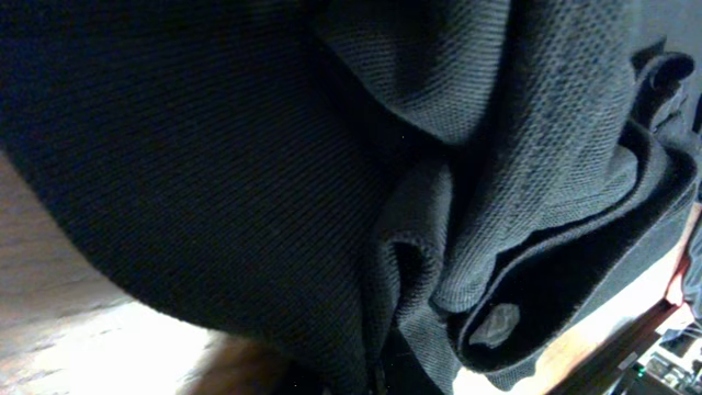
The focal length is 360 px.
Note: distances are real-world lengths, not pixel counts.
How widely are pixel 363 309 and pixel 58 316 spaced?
0.200ft

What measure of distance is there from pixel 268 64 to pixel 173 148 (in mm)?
25

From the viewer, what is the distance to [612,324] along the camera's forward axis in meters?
0.39

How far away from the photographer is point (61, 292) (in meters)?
0.07

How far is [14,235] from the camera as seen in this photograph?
61 mm

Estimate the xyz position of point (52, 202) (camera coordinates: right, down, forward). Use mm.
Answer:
(-52, 1, 60)

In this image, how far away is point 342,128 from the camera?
0.08 meters

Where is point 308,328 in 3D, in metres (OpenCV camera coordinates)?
(-0.009, 0.025, 0.069)

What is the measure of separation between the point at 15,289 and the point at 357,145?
70 mm

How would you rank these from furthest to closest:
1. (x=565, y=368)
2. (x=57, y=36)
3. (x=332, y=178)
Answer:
(x=565, y=368)
(x=332, y=178)
(x=57, y=36)

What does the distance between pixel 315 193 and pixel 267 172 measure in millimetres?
11

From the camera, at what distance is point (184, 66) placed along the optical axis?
0.06m

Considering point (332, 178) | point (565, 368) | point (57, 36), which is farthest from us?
point (565, 368)

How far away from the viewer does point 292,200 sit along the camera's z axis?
2.86 inches

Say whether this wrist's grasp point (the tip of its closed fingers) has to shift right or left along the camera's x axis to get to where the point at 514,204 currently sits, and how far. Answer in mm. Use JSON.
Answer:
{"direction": "right", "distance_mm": 33}

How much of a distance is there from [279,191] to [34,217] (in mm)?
43

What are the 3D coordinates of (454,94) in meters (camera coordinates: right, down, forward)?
(0.017, -0.018, 0.061)

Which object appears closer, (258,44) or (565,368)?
(258,44)

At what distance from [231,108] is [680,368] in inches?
22.39

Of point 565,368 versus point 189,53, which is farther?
point 565,368

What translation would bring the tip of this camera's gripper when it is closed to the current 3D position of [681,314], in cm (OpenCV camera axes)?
(48.4, 13.7, 42.5)

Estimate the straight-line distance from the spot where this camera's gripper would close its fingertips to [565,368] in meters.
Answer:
0.36

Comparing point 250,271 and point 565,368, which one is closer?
point 250,271

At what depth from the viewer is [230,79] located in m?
0.07

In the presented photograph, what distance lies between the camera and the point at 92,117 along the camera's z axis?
6.0cm

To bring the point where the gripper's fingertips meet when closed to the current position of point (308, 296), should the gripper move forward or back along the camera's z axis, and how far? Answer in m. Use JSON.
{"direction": "back", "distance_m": 0.025}

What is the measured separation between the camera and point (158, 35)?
61mm
